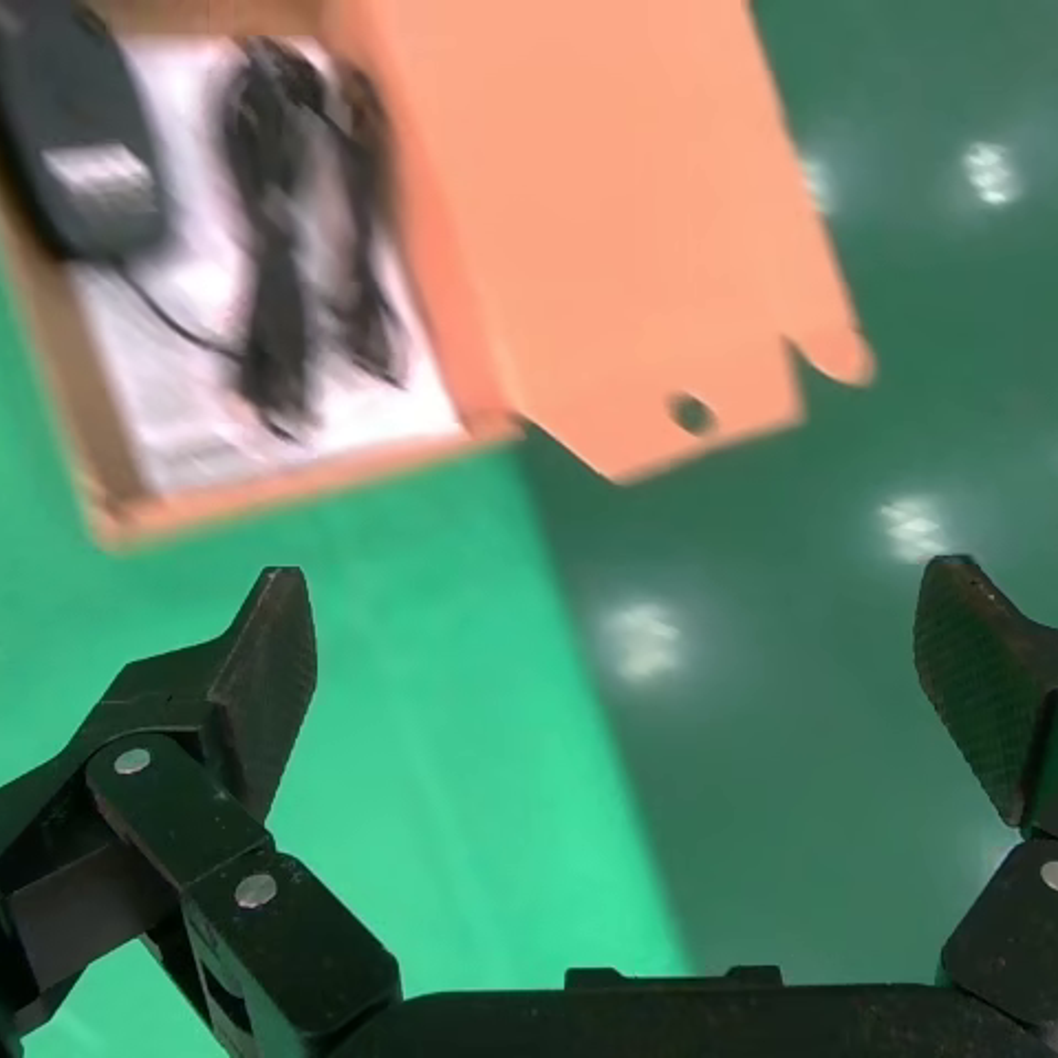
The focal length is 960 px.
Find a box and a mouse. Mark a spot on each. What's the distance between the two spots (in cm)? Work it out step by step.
Box: pixel (607, 230), depth: about 47.5 cm
Mouse: pixel (69, 120), depth: about 37.4 cm
Offset across the image: about 21.7 cm
Depth offset = 47.5 - 37.4 = 10.1 cm
Distance = sqrt(offset across the image^2 + depth offset^2) = sqrt(21.7^2 + 10.1^2) = 23.9 cm
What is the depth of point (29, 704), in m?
0.361
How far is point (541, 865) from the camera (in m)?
0.457
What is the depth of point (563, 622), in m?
0.491
